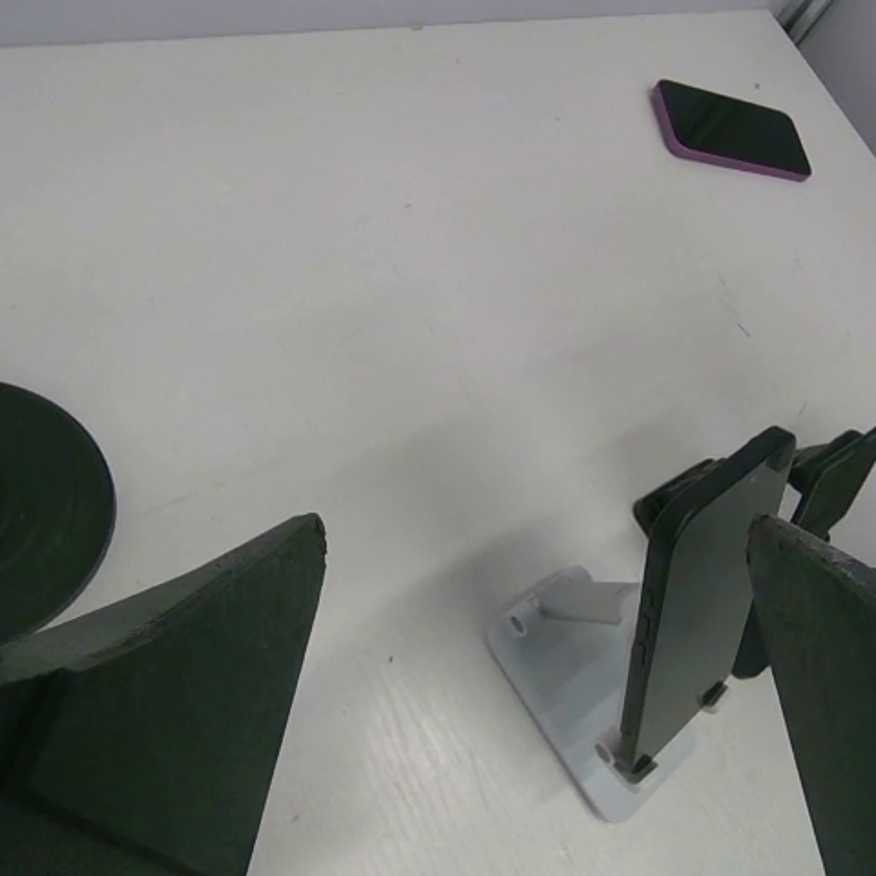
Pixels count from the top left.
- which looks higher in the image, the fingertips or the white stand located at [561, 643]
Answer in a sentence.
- The fingertips are higher in the image.
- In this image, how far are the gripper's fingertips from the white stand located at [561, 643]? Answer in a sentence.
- The distance from the fingertips to the white stand located at [561, 643] is 21.4 centimetres.
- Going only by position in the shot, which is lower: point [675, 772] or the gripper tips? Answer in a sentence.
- Point [675, 772] is lower in the shot.
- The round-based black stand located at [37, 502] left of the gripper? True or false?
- true
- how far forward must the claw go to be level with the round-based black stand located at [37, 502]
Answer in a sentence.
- In the gripper's forward direction, the gap from the tips to the round-based black stand located at [37, 502] measures 7.8 centimetres.
